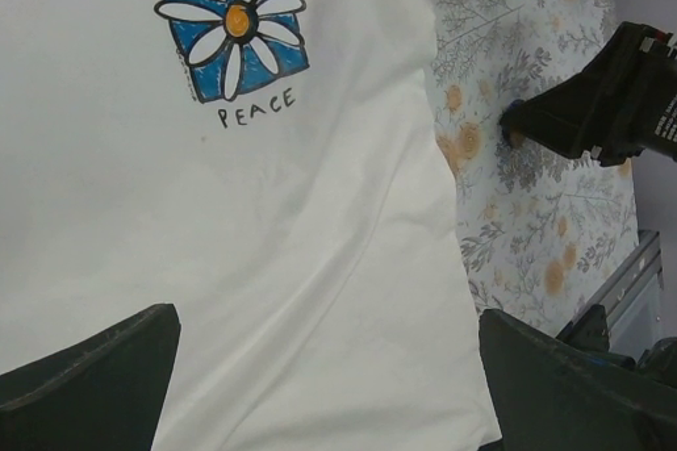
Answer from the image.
Say whether the printed daisy square is less than 9 cm from the pincer tips.
a. Yes
b. No
=> b. No
Relative to the gripper, how far over to the left or right is the white T-shirt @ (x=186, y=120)?
a. 7.5 cm to the right
b. 7.5 cm to the left
=> b. 7.5 cm to the left
How far in front of the tool tip does the white T-shirt sit along the gripper's pointing direction, ignoring sideways offset?
a. 29.3 cm
b. 123.6 cm
c. 14.3 cm
d. 60.2 cm
=> c. 14.3 cm
